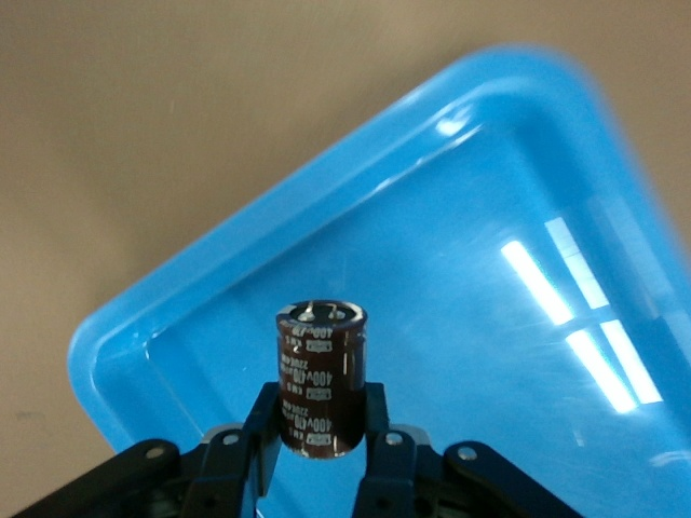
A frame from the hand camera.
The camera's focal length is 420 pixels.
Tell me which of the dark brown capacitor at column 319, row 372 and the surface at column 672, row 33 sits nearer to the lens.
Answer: Of the dark brown capacitor at column 319, row 372 and the surface at column 672, row 33, nearest the camera position is the dark brown capacitor at column 319, row 372.
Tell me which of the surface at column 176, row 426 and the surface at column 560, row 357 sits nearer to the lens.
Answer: Of the surface at column 176, row 426 and the surface at column 560, row 357, nearest the camera position is the surface at column 560, row 357.
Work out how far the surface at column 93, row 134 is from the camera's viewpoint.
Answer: From the lens, the surface at column 93, row 134 is about 20.7 centimeters away.
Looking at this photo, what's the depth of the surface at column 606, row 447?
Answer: The surface at column 606, row 447 appears at a camera distance of 20.0 centimeters.
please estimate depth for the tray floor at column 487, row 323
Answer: From the viewpoint of this photo, the tray floor at column 487, row 323 is 19.6 centimeters away.
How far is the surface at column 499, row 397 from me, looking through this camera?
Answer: The camera is separated from the surface at column 499, row 397 by 20.3 centimeters.
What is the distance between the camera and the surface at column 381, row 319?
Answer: The surface at column 381, row 319 is at a depth of 20.2 centimeters.
